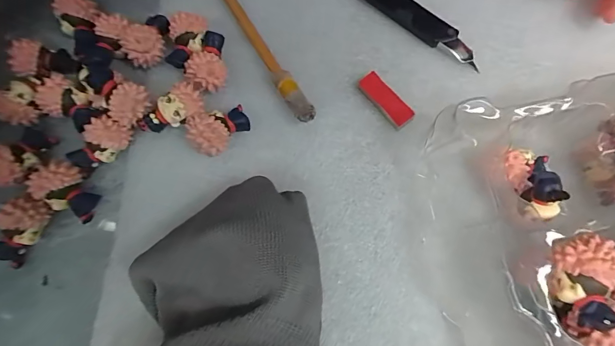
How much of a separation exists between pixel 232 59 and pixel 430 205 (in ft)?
0.427

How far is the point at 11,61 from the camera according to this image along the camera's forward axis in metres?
0.187

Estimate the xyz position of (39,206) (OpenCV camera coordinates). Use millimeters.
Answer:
(-121, 15, 167)

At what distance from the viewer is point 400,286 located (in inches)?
6.70

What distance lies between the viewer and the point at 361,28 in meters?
0.213

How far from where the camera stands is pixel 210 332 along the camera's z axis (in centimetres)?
12.5

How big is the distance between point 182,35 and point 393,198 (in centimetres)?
13.5

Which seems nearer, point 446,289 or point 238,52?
point 446,289

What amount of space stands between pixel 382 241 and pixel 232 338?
0.083 metres

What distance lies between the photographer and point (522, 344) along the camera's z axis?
161 millimetres

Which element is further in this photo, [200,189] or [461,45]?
[461,45]

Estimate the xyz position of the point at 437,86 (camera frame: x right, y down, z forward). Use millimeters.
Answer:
(70, -47, 200)

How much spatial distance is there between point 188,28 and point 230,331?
0.478ft

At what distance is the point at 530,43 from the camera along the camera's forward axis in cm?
21.1

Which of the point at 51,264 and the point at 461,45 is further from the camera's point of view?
the point at 461,45

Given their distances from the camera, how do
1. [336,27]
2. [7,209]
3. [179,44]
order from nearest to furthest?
[7,209], [179,44], [336,27]

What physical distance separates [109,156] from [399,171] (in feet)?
0.470

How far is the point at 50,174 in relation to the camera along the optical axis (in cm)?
16.6

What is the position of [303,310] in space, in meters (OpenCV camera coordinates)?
(-0.002, 0.051, 0.137)

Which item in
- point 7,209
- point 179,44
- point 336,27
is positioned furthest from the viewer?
point 336,27

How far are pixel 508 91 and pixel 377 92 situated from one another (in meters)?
0.075

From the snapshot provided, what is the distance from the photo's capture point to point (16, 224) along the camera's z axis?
160 millimetres

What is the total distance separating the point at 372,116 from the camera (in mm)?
196
